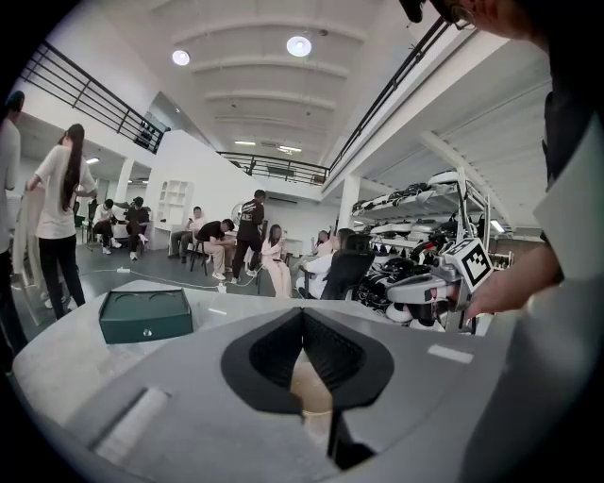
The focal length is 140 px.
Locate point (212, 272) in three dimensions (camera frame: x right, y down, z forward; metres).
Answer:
(-1.800, 0.715, 2.621)

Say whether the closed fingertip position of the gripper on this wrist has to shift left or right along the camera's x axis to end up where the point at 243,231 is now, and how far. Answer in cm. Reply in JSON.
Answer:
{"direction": "left", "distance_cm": 101.1}

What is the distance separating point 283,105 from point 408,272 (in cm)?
613.4

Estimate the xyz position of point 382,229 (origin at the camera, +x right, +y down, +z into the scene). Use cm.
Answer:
(107.1, -10.1, 171.5)

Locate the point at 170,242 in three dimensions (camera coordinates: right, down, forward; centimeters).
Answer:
(-312.2, 13.2, 272.3)

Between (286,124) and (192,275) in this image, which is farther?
(286,124)

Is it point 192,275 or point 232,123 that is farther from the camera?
point 232,123

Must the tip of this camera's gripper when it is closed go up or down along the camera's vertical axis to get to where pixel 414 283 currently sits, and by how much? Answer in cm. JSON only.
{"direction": "down", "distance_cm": 3.3}

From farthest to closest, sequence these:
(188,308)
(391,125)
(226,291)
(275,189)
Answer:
(275,189), (226,291), (391,125), (188,308)

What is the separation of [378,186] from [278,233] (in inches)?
110.79

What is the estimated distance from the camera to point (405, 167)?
89.04 inches

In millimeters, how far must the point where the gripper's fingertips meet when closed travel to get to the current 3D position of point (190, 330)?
431

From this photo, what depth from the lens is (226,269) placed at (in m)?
2.833

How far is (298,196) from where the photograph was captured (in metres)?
4.713

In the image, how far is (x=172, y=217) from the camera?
122.05 inches

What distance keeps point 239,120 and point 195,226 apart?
16.871 ft

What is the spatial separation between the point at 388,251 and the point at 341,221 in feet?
3.591

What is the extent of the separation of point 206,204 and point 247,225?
1927mm

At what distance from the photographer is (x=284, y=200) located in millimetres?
4716

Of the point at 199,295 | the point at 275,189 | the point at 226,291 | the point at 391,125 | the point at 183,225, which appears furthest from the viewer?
the point at 275,189

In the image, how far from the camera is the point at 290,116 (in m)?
4.504

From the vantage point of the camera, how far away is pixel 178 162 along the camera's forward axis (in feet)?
10.039

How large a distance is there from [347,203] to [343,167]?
1021mm

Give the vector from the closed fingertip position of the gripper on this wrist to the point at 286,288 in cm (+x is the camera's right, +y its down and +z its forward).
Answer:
(-21.8, 69.9, 192.5)

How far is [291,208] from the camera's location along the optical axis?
474.9cm

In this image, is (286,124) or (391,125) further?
(286,124)

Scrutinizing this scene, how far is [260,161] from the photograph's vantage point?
16.745 ft
